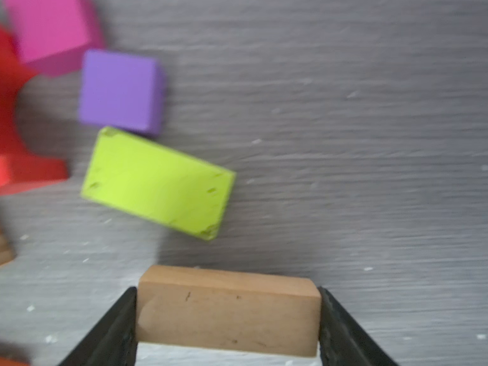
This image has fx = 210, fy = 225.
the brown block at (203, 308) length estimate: 7.3 centimetres.
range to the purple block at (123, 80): 9.0 centimetres.
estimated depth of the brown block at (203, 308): 8.4 centimetres.
